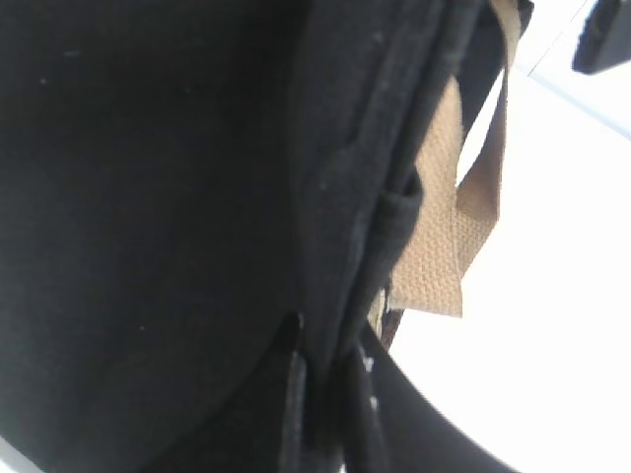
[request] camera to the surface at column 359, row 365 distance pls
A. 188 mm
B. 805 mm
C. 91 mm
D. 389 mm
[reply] C.
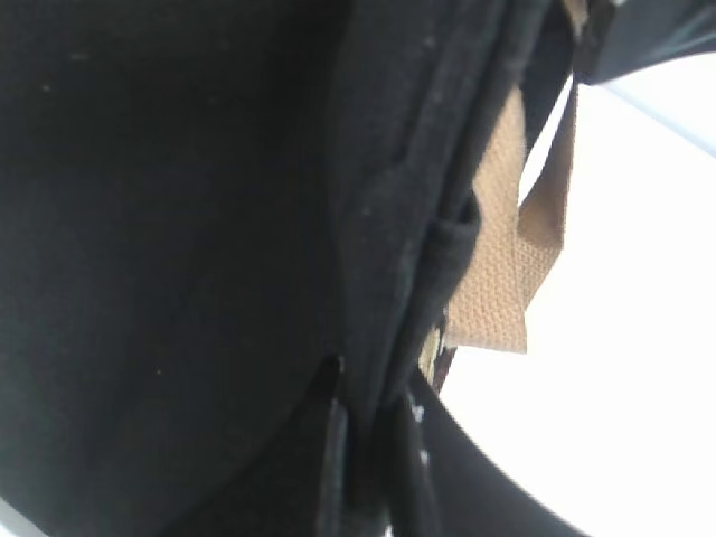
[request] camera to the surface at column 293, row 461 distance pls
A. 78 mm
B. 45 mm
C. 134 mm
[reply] A.
